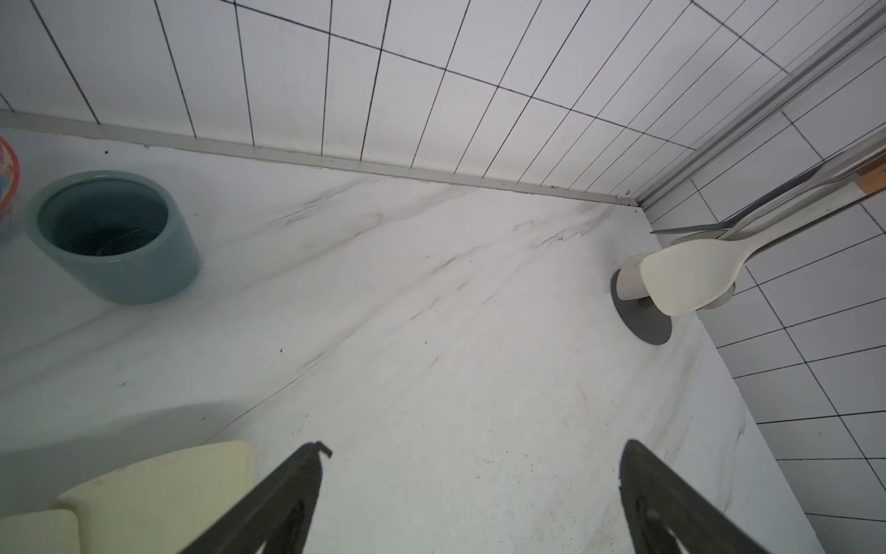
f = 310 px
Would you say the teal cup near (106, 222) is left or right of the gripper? The teal cup near (106, 222)? left.
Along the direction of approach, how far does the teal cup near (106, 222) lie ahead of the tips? Approx. 182 mm.
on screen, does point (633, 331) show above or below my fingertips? Point (633, 331) appears above the fingertips in the frame.
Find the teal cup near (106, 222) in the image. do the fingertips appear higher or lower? The fingertips are lower in the image.
